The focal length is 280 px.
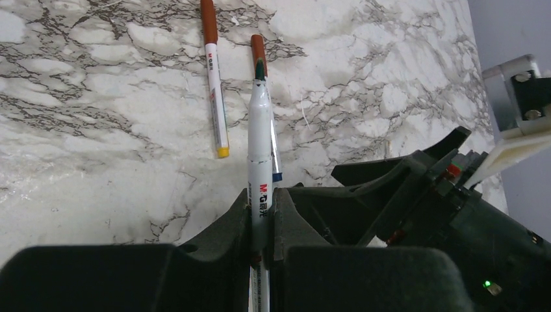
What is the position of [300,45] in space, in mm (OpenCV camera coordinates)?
(26, -130, 321)

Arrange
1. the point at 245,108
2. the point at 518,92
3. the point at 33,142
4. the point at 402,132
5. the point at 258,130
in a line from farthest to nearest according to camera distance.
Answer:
the point at 402,132 > the point at 245,108 > the point at 33,142 > the point at 518,92 > the point at 258,130

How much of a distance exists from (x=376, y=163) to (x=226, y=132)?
0.460 ft

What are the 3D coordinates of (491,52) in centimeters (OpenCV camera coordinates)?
(50.8, -25.5, 66.3)

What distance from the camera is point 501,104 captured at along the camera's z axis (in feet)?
0.490

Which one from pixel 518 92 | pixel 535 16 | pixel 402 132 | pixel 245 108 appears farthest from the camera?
pixel 535 16

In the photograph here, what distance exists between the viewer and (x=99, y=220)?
0.189 metres

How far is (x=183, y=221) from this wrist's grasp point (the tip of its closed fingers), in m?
0.103

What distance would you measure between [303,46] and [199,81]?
0.139 m

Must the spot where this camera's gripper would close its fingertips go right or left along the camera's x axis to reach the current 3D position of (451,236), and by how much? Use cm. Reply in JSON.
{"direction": "right", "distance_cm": 11.2}

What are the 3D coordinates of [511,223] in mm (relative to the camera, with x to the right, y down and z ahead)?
(140, 38, 167)

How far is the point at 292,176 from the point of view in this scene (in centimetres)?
28.9

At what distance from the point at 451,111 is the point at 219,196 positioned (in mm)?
491

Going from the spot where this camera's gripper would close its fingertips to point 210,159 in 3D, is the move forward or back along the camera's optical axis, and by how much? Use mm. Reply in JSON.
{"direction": "forward", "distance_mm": 91}

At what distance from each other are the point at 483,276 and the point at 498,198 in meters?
0.578

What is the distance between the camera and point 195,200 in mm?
229

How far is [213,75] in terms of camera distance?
243 millimetres

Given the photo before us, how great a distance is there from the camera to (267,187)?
0.349ft

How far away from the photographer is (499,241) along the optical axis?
160mm

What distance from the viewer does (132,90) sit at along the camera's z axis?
0.212 m

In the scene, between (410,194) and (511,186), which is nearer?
(410,194)

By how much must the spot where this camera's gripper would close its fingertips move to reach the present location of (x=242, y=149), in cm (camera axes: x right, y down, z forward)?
(-2.5, -2.7, 11.0)

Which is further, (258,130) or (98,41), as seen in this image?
(98,41)

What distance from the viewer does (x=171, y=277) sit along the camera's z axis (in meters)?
0.032

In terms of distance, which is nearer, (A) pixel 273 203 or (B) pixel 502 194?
(A) pixel 273 203

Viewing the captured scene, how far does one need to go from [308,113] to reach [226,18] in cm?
12.7

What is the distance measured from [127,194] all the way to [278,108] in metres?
0.160
